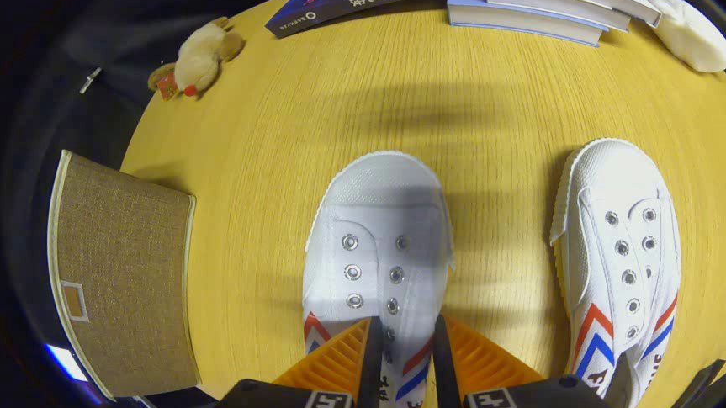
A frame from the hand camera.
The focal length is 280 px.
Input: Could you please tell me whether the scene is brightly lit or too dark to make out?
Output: Brightly lit, with soft shadows
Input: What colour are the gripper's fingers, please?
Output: Orange and black
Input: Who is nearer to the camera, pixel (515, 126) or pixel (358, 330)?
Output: Pixel (358, 330)
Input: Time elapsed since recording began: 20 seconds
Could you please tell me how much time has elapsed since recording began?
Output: 20 seconds have elapsed since recording began.
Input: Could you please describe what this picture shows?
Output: A gripper with orange fingers is positioned over one of two white canvas shoes on a light wooden surface, with a brown woven-textured box, a small plush toy and some books around them.
